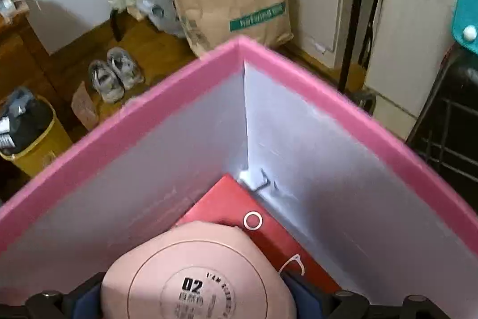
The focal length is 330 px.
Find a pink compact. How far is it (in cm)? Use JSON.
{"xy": [198, 309], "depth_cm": 11.1}
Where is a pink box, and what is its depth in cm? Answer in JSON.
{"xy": [129, 125], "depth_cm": 11.3}
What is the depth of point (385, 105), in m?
0.870
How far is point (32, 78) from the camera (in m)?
0.915
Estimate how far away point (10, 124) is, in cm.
82.7
